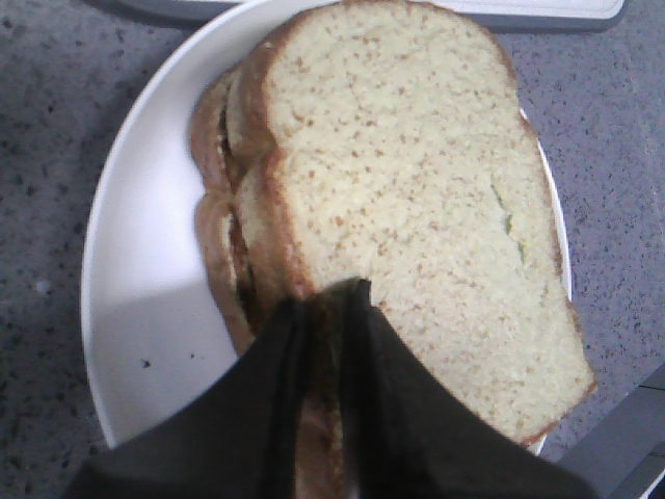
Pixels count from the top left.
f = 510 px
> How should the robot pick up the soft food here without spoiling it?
It should grip the bread gently and keep it level so that it doesn't get squashed or fall apart.
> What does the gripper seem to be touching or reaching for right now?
Its dark fingers are at the edge of the sliced bread, and seem to be touching or about to grip it.
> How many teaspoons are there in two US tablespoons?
Six teaspoons
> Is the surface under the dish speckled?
Yes, the surface has a speckled pattern.
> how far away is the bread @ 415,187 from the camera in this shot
5.6 in
